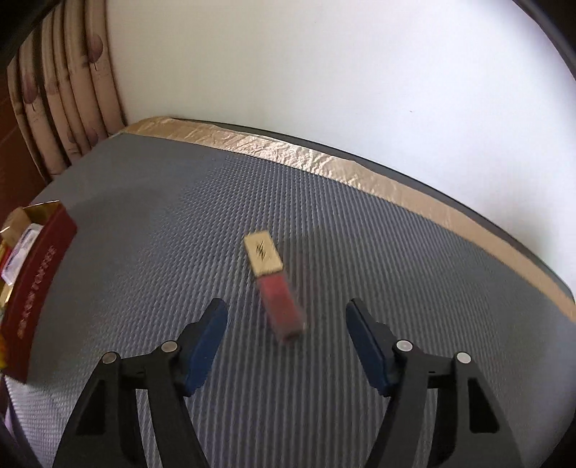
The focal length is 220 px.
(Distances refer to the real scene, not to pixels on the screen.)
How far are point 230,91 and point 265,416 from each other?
46.9 centimetres

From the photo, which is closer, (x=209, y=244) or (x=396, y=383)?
(x=396, y=383)

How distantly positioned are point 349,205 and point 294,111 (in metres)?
0.214

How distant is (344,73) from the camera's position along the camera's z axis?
0.797 feet

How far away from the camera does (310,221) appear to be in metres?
0.206

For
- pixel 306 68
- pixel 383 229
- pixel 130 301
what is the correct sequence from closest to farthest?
pixel 130 301 → pixel 383 229 → pixel 306 68

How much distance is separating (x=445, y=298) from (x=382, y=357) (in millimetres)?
127

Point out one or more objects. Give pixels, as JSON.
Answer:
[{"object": "lipstick", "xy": [275, 286]}, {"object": "box", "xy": [34, 288]}]

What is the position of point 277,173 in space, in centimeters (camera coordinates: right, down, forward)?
(-1.5, -8.6, 25.9)

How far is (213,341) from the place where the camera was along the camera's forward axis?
8.7 centimetres

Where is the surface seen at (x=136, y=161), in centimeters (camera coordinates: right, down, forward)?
(-26.8, -14.8, 30.5)

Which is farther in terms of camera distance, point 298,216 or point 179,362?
point 298,216

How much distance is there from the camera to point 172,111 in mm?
431

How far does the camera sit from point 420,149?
26.4cm

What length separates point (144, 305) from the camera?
0.153 metres

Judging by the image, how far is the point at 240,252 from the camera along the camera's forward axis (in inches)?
7.35

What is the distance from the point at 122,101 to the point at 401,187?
86.4cm

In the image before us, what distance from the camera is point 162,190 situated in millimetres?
249
